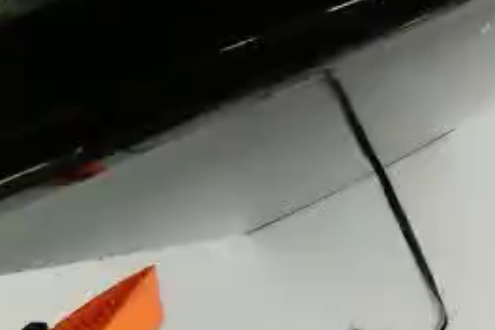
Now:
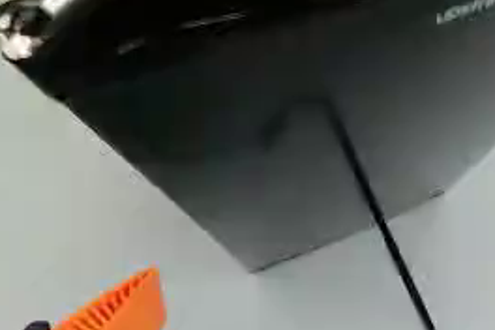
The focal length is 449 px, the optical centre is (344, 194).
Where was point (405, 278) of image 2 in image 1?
[404, 227]
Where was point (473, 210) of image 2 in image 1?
[482, 154]
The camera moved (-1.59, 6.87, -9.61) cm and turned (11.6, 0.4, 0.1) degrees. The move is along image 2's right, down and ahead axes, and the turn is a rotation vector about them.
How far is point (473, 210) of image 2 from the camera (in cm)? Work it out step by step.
Same point in image 1: (482, 154)
Lens distortion: small
With the camera's turn undone = (482, 154) rotated by (-11.6, -0.4, -0.1) degrees = (479, 245)
Parallax in y = 245 - 210 = 35 px
Pixels from centre = 245 - 194 = 51 px
Depth = (focal length * move down - pixels from centre * move ahead) / parallax = (449 * 6.87 - 51 * (-9.61)) / 35 = (3084.63 - (-490.11)) / 35 = 3574.74 / 35 = 102.1 cm
